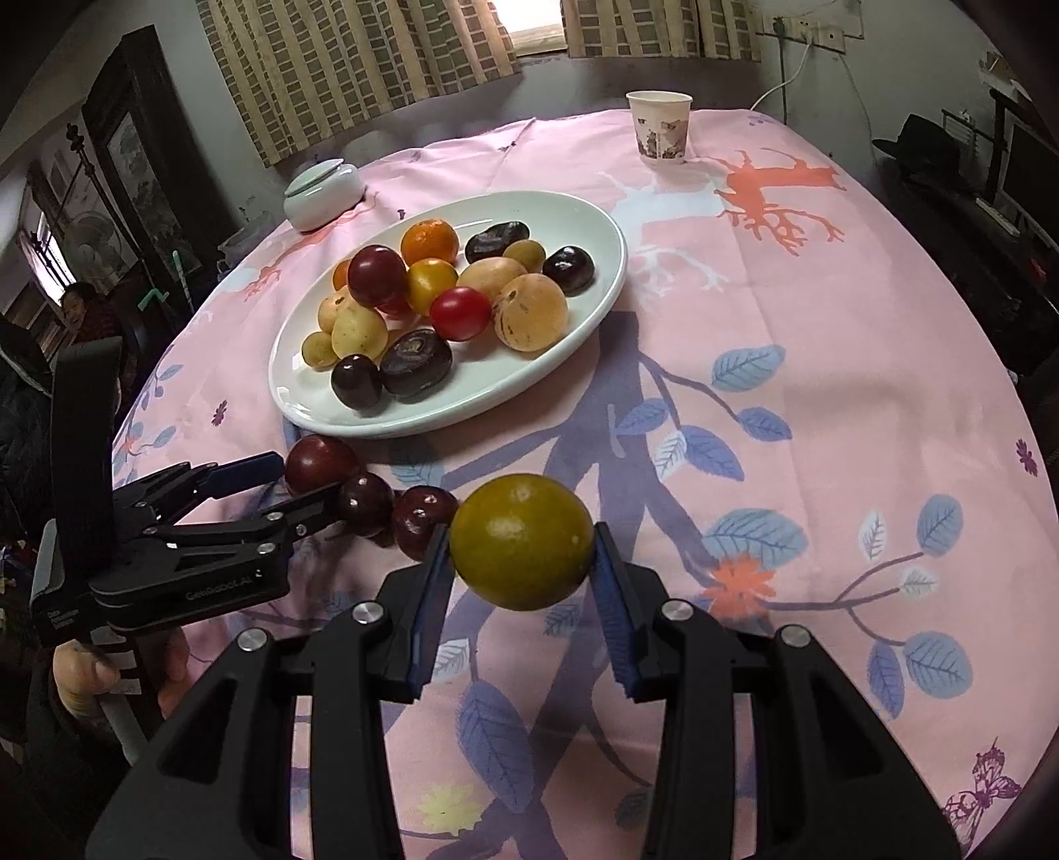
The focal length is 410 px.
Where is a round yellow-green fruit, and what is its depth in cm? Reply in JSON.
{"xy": [521, 540], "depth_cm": 9.7}
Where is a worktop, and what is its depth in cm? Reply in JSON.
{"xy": [828, 371], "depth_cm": 16.3}
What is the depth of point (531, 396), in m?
0.210
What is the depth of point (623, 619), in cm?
7.7
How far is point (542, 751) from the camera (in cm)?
11.5
